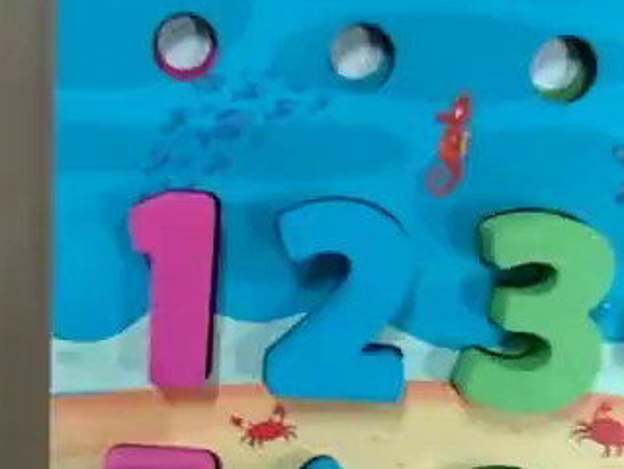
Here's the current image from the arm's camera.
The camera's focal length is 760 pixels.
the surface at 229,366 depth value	14.8 centimeters
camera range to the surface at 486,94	14.6 centimeters
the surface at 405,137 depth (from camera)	14.6 centimeters
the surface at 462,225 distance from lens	14.9 centimeters
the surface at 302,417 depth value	15.1 centimeters
